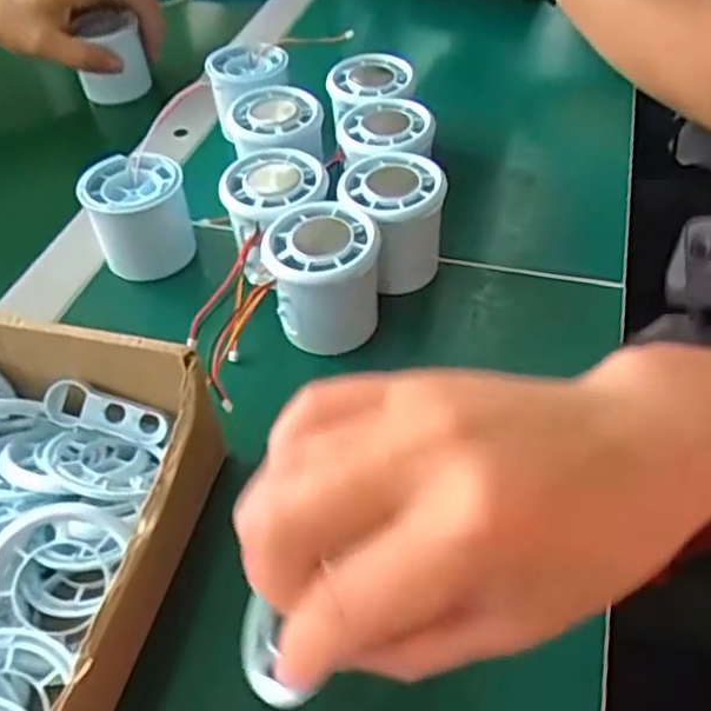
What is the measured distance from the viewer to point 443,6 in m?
0.71

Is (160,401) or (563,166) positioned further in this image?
(563,166)

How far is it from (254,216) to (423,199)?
3.43 inches

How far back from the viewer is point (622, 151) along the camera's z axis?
686mm

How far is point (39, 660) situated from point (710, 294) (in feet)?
0.85

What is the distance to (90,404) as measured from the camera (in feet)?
1.07

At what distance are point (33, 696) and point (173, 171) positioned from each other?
267mm

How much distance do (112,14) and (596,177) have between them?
45.3cm

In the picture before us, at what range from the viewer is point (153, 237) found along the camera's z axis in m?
0.42

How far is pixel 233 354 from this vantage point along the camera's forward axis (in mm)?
391

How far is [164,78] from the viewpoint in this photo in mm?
598

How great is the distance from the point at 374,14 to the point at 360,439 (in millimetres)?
633

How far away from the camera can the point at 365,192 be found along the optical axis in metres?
0.39

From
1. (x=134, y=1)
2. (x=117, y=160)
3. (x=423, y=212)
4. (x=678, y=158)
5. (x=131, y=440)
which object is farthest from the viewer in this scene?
(x=678, y=158)

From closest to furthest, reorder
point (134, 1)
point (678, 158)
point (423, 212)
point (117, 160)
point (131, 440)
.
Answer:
point (131, 440)
point (423, 212)
point (117, 160)
point (134, 1)
point (678, 158)

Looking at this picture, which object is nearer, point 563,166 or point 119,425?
point 119,425

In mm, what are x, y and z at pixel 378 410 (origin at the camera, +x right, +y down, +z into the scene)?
(7, 16, 220)

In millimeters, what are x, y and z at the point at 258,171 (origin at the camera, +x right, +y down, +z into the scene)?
(-53, -100, 407)

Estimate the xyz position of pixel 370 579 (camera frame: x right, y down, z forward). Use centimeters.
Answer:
(0.4, 5.5, 19.0)

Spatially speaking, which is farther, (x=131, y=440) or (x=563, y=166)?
(x=563, y=166)

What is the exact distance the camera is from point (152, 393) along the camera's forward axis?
32.7 cm

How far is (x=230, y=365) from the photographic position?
1.274ft
